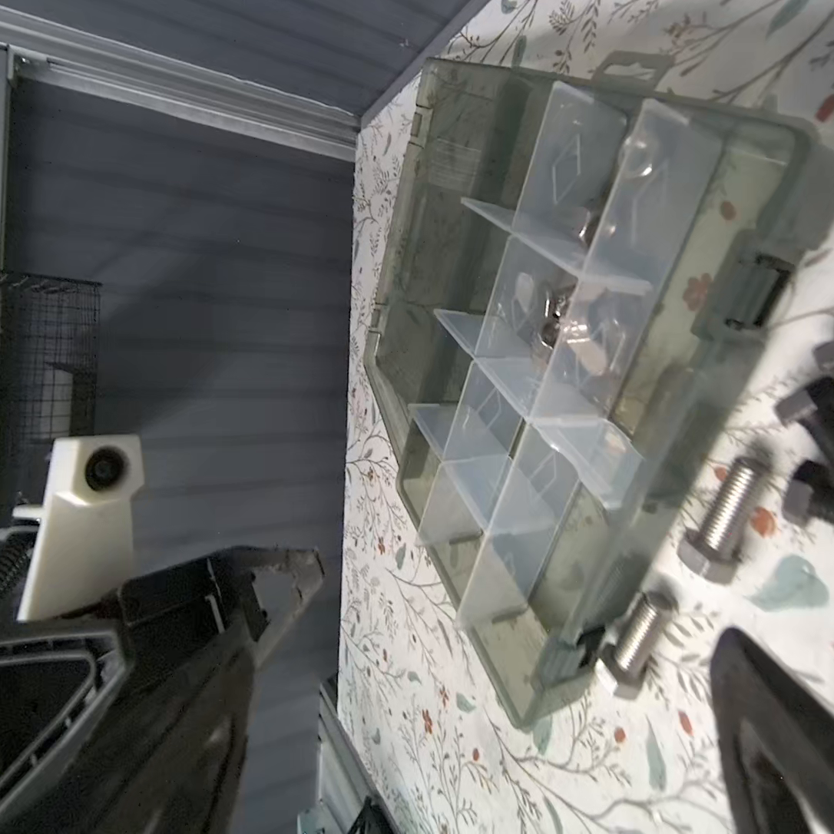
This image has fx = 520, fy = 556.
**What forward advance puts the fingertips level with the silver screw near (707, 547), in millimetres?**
103 mm along the approach axis.

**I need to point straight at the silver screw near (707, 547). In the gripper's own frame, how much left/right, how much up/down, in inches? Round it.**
It's 4 in right and 3 in down in the gripper's frame.

